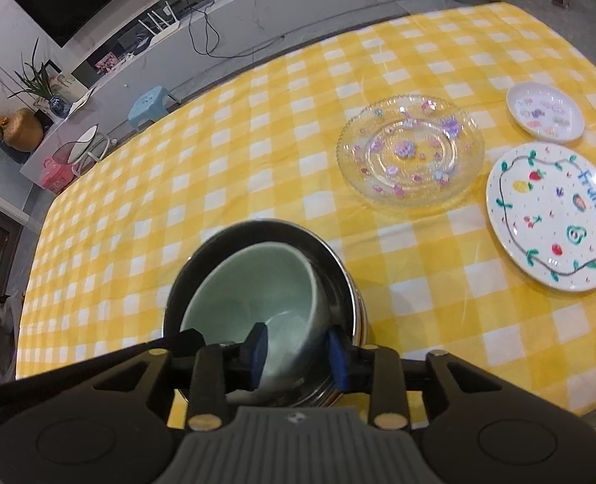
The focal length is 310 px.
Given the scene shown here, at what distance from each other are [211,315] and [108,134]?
2046mm

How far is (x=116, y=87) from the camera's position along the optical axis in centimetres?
145.3

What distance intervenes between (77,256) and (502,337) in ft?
2.010

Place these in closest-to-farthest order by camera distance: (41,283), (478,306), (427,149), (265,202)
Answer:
1. (478,306)
2. (427,149)
3. (265,202)
4. (41,283)

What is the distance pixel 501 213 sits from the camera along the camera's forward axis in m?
0.222

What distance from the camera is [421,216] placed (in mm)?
261

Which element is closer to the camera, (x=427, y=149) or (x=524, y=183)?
(x=524, y=183)

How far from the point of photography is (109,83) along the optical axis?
141.7 cm

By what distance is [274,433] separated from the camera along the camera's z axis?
51 millimetres

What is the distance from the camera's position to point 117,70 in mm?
1428

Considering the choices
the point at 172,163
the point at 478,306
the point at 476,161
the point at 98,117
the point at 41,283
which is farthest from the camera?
the point at 98,117

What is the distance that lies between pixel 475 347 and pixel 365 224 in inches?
5.58

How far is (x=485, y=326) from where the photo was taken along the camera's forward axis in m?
0.201

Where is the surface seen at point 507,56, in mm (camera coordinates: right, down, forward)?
(282, -257, 304)

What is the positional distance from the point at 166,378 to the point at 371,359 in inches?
2.47

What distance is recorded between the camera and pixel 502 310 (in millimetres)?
200

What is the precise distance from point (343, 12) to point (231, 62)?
0.636m

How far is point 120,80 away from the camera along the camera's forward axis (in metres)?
1.422

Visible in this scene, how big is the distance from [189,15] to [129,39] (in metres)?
0.433

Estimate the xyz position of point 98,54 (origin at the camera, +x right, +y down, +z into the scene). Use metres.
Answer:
(-1.273, -1.222, 1.460)

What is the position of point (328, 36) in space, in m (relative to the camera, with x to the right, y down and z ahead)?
(0.140, -0.950, 1.229)

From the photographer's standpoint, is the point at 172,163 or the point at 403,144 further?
the point at 172,163

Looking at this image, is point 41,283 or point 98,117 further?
point 98,117
